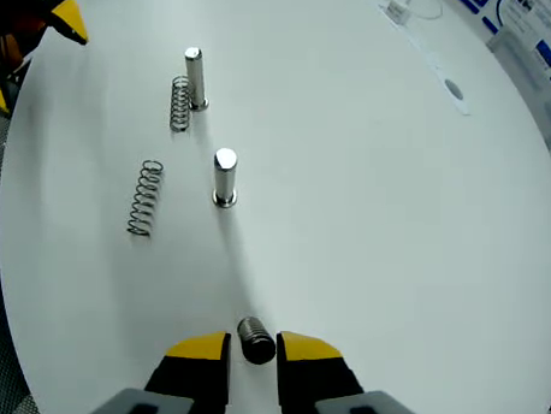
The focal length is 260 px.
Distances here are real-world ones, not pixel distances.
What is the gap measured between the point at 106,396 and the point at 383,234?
0.820ft

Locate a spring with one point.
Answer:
(258,339)

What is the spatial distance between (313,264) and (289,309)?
0.036m

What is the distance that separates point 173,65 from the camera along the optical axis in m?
0.205

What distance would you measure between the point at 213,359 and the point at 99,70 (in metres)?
0.281

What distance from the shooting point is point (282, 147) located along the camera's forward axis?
0.197 meters

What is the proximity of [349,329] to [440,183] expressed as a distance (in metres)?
0.174

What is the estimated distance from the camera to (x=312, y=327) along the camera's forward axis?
16.1 cm

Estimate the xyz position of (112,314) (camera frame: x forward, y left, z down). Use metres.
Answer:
(0.136, 0.110, 0.074)

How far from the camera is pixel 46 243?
137 mm

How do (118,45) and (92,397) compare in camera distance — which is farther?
(118,45)

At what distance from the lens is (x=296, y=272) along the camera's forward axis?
170 mm

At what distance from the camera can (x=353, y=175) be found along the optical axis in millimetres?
203

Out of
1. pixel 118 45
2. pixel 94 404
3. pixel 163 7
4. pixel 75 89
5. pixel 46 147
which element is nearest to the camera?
pixel 94 404

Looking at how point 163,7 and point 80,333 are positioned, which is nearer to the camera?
point 80,333

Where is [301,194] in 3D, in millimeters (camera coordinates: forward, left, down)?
(188, -19, -9)

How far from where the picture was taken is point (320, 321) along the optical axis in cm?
16.3

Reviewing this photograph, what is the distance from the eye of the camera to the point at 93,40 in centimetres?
20.4
